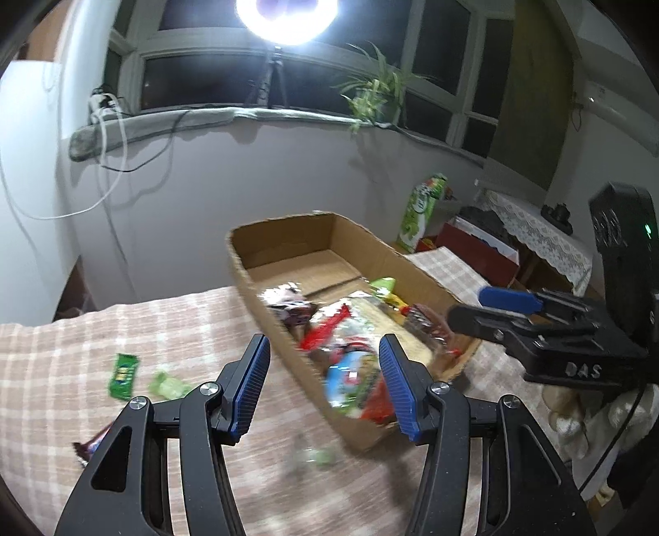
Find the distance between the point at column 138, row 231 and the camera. 50.8 centimetres
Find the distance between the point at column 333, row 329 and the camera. 18.5 centimetres
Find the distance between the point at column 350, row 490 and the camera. 13.3 centimetres
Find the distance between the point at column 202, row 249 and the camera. 62.9 centimetres
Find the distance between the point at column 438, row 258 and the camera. 43.2 centimetres
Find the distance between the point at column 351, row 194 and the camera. 76.0 centimetres
